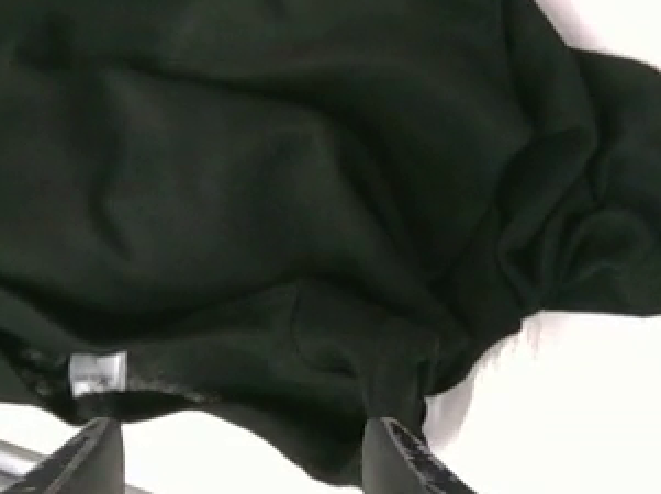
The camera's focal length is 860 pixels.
Find the distance between pixel 40,323 and the camera.
1. 0.09 metres 2. 0.52 metres 3. 0.16 metres 4. 0.28 metres
=> 4. 0.28 metres
Depth reading at pixel 308,249?
1. 0.27 metres 2. 0.15 metres
=> 1. 0.27 metres
Pixel 258,198: more than 0.55 metres from the lens or not?
1. Yes 2. No
=> 2. No
0.2 metres: is pixel 416,196 farther than that from the camera?
1. Yes 2. No
=> 1. Yes
For this image, determine the depth of pixel 290,462.
1. 0.30 metres 2. 0.14 metres 3. 0.21 metres
=> 1. 0.30 metres
the depth at pixel 102,209?
1. 0.11 metres 2. 0.45 metres 3. 0.17 metres 4. 0.28 metres
=> 4. 0.28 metres
I want to know how far pixel 23,275 is from the camera.
1. 0.29 metres 2. 0.62 metres
=> 1. 0.29 metres
